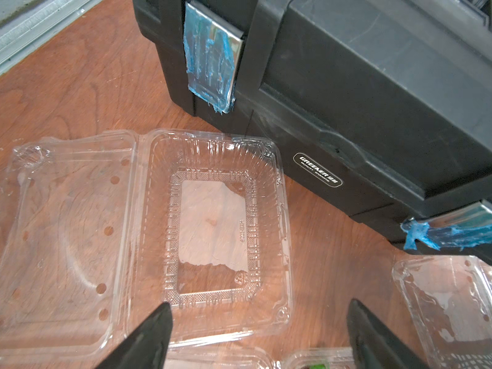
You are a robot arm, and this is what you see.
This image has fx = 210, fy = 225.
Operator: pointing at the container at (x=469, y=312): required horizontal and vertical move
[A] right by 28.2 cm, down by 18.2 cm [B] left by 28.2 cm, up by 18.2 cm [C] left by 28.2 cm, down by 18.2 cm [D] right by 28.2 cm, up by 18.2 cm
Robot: A
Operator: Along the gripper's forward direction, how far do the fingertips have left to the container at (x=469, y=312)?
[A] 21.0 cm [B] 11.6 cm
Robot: B
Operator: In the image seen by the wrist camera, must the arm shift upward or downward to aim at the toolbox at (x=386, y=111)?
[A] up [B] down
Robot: A
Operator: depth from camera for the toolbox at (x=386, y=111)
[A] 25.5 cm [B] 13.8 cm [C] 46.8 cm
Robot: B
